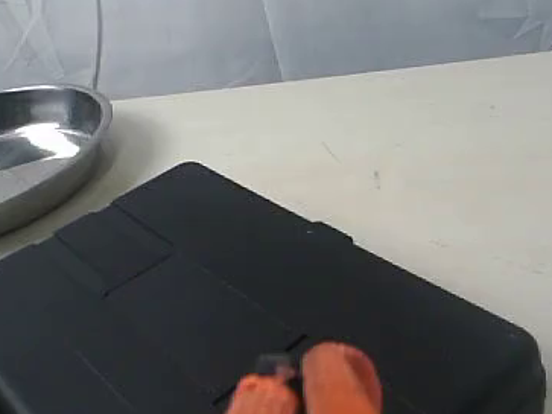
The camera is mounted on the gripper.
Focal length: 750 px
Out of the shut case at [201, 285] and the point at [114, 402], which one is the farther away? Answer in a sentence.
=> Between the point at [114, 402] and the shut case at [201, 285], the one that lies farther from the camera is the shut case at [201, 285].
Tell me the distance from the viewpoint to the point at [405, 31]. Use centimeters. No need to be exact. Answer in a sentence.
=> From where the picture was taken, the point at [405, 31] is about 72 centimeters away.
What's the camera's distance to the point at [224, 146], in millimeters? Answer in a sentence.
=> From where the picture was taken, the point at [224, 146] is about 605 millimeters away.
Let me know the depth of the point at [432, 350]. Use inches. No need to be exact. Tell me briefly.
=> The depth of the point at [432, 350] is 11 inches.
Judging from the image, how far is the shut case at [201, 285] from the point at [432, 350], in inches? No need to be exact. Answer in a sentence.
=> Measured point to point, the shut case at [201, 285] and the point at [432, 350] are 4 inches apart.
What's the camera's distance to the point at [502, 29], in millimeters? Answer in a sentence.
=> The point at [502, 29] appears at a camera distance of 697 millimeters.
